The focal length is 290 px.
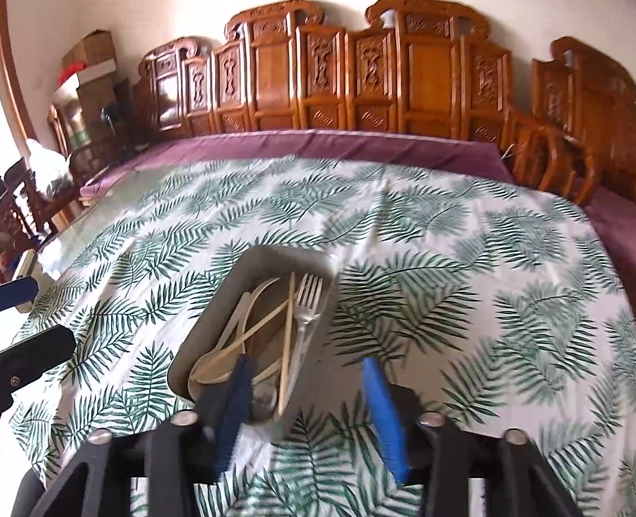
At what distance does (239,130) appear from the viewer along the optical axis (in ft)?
4.518

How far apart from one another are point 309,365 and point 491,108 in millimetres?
1222

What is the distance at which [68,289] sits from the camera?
42.8 cm

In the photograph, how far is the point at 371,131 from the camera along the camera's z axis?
1.163m

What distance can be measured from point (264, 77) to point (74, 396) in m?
1.415

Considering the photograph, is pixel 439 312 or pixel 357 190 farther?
pixel 357 190

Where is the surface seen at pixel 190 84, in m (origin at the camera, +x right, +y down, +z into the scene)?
(-0.690, -0.997, 1.326)

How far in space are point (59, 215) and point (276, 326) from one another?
6.174 ft

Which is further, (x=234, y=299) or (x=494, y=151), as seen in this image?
(x=494, y=151)

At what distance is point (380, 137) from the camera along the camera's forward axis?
3.536ft

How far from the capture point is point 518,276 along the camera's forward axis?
353 mm

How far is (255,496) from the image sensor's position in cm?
18.9

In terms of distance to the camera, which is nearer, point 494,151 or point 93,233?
point 93,233

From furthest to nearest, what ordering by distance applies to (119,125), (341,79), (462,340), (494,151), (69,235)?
(119,125) → (341,79) → (494,151) → (69,235) → (462,340)

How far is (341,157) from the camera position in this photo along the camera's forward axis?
94.0 centimetres

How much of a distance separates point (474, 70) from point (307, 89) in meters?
0.730

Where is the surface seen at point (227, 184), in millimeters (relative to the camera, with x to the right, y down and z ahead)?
(-203, -170, 632)

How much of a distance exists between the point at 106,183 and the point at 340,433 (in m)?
1.515

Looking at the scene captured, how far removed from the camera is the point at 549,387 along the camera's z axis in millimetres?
226

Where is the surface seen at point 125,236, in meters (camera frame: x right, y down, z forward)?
(-0.407, -0.058, 0.530)

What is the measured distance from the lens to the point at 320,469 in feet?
0.678

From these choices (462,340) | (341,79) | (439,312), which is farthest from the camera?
(341,79)

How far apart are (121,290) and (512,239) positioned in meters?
0.654
